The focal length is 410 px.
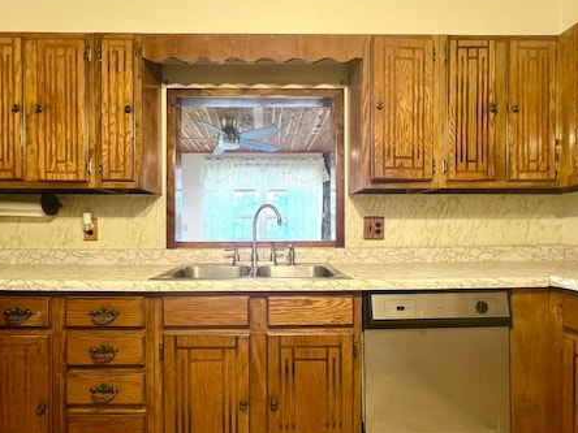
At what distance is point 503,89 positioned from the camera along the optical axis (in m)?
2.06

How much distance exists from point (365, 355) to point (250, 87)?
1531 millimetres

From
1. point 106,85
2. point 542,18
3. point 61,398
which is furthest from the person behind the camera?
point 542,18

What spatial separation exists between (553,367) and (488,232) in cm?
84

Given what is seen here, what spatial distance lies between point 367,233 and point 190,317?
1124mm

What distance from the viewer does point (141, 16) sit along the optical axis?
2163mm

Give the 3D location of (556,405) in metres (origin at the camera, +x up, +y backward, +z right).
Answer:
(-0.78, -1.67, 1.09)

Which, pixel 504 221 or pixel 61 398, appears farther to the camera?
pixel 504 221

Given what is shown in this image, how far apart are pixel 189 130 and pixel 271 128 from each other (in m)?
0.51

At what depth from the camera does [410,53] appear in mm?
2034

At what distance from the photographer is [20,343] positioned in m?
1.57

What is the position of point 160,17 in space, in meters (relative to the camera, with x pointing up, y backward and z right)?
(1.05, -2.17, -0.68)

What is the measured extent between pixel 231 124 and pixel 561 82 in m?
1.74

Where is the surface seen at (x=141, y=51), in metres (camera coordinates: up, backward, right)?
(0.80, -1.97, -0.72)

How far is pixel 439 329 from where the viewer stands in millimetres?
1667

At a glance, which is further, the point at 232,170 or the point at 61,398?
the point at 232,170

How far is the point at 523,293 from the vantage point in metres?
1.71

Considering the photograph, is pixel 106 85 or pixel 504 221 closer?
pixel 106 85

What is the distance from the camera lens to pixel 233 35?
204 centimetres

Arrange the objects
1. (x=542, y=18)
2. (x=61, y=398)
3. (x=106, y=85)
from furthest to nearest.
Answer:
(x=542, y=18) > (x=106, y=85) > (x=61, y=398)

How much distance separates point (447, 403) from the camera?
1.66 meters

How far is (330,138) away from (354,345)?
1.29 metres

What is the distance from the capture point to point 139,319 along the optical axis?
161 cm
